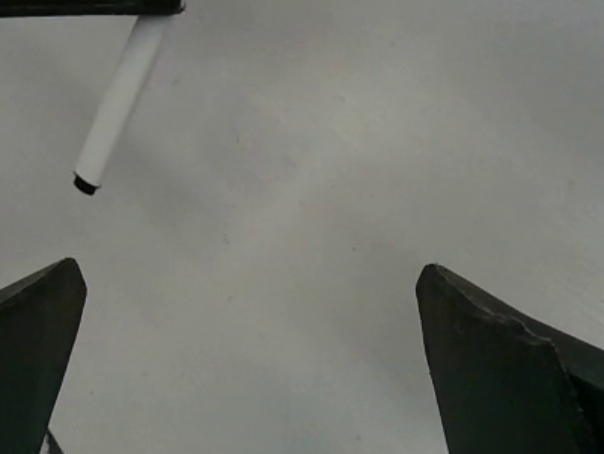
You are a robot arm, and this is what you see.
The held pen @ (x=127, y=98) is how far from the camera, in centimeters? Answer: 21.4 centimeters
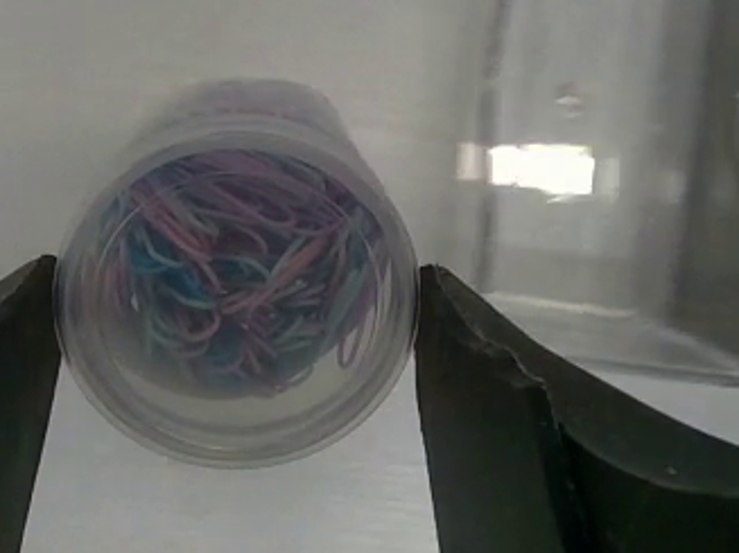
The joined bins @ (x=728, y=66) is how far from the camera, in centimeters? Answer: 31.0 centimeters
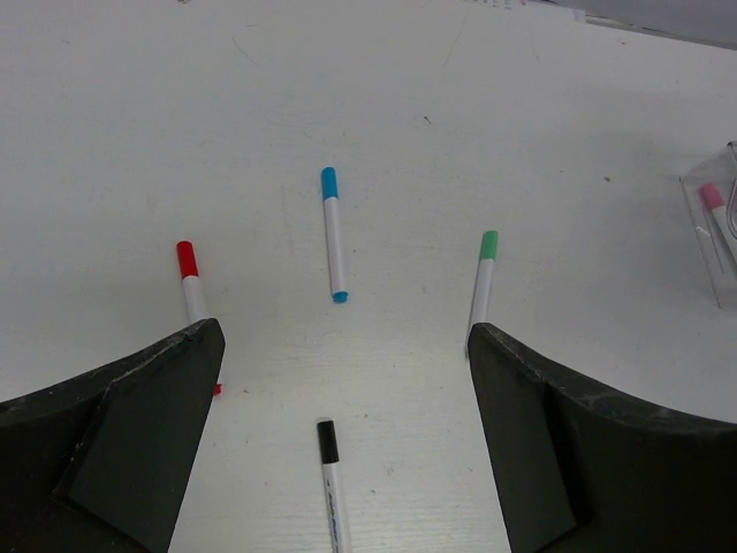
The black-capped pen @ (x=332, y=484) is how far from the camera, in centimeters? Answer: 32.9 centimeters
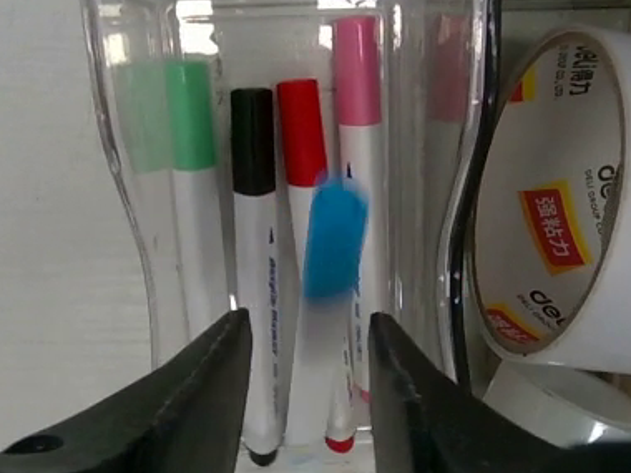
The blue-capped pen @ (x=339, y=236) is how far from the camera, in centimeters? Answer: 19.1 centimeters
